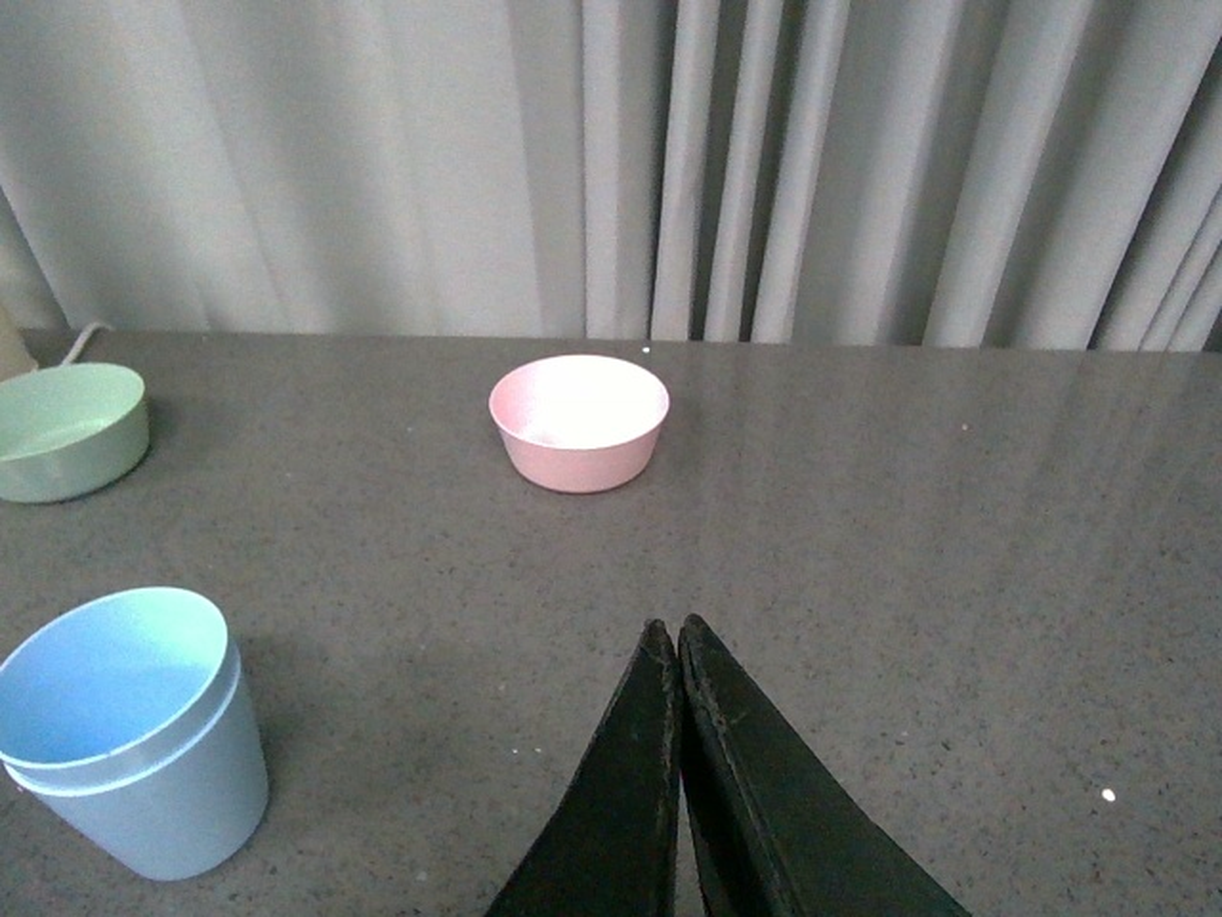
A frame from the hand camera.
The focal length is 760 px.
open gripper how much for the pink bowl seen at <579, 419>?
~110 mm
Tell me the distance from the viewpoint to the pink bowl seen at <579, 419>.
~564 mm
